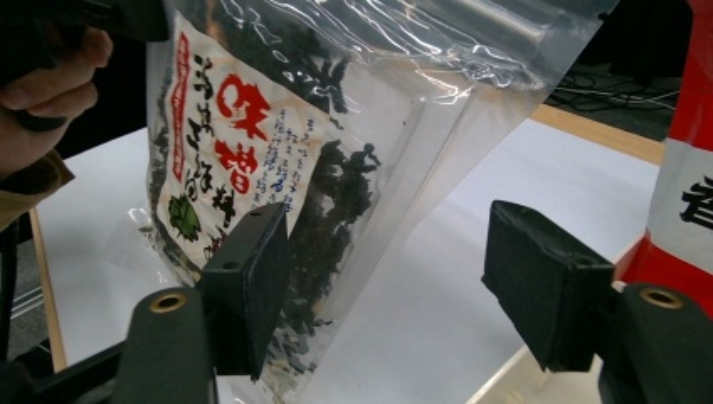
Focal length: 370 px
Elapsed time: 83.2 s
Input: I want to know how far the point at <98, 194> is from the camera. I need it in centimetres. Format: JSON
Output: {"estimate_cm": 42}
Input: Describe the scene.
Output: Two black gripper jaws reach over a white table with a wooden edge. On the left is a clear plastic bag of dark dried food with a label in red and black writing, and a hand is visible at the far left. A red and white package stands at the right, with dark carpet and cables in the background.
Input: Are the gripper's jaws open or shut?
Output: Open
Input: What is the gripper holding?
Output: Nothing is held between its jaws
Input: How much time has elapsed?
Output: 83.2 s
